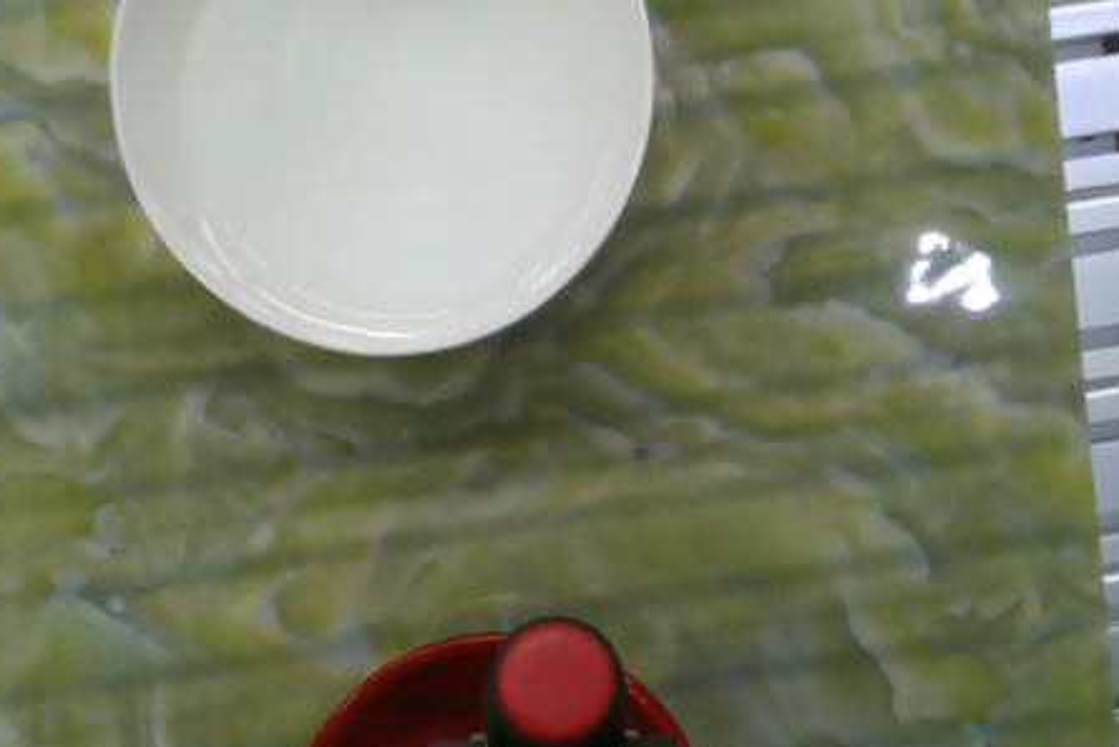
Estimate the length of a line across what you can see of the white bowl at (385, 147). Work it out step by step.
Actual size ≈ 17.1 cm
Edge pixels: (132, 177), (634, 177)
Size in pixels = 634 − 132 = 502 px
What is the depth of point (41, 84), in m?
0.461
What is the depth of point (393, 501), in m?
0.480
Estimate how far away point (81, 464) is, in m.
0.476
